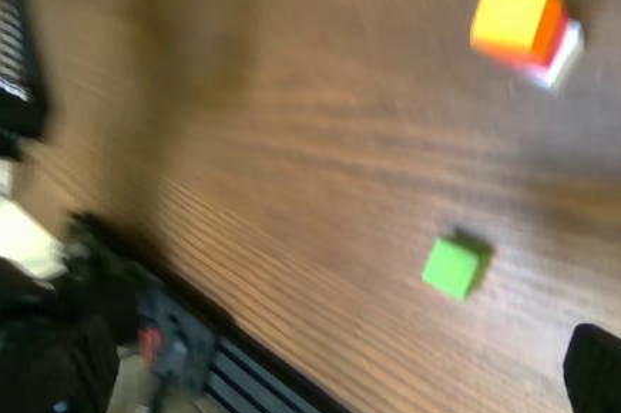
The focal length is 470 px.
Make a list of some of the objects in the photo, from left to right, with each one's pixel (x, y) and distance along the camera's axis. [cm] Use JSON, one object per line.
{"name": "green cube", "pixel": [453, 267], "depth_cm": 25.3}
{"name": "white block", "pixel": [551, 77], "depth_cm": 23.5}

